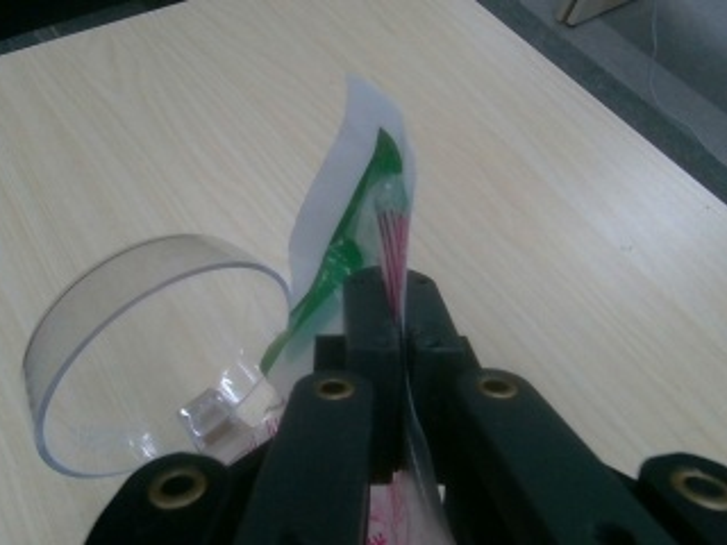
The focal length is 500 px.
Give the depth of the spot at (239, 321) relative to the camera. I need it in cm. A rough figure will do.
30
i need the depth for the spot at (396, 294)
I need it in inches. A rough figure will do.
4
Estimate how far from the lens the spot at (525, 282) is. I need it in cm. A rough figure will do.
35
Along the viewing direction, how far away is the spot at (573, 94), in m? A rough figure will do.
0.46
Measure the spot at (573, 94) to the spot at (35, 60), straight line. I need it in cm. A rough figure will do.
46
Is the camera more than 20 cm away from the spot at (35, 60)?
yes
